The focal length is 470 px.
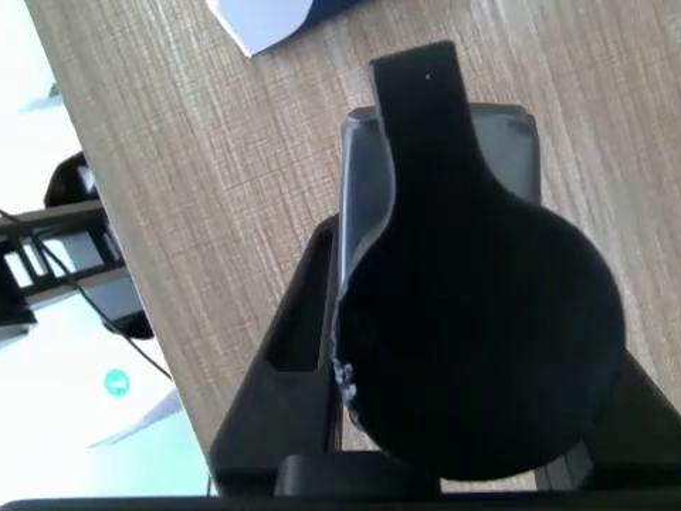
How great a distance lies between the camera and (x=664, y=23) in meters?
0.156

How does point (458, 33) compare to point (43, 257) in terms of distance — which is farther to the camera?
point (43, 257)

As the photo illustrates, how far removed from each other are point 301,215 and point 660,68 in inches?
5.66

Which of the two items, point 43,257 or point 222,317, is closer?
point 222,317

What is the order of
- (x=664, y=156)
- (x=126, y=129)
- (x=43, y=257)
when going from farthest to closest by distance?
(x=43, y=257)
(x=126, y=129)
(x=664, y=156)

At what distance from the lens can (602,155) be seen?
162 millimetres

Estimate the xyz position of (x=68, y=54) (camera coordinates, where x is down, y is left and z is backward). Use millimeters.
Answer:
(-81, 110, -196)

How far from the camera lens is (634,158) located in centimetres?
16.0

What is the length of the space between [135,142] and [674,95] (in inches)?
8.23

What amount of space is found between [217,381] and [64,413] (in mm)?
752

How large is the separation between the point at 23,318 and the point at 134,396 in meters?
0.282

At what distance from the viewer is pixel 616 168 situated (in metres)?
0.162

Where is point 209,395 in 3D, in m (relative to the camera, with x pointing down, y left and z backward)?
(0.059, 0.055, -0.201)

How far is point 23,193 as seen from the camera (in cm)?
82.1

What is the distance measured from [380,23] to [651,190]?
118mm

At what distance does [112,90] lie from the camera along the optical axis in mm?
196

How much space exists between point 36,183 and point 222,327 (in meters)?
0.778

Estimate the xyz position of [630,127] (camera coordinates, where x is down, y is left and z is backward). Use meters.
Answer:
(-0.047, -0.106, -0.160)

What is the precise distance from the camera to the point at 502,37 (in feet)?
0.542

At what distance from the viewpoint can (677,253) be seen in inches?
6.29

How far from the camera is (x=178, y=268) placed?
0.657ft

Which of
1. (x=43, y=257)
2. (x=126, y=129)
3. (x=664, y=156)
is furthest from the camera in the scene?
(x=43, y=257)

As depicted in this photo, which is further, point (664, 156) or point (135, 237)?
point (135, 237)
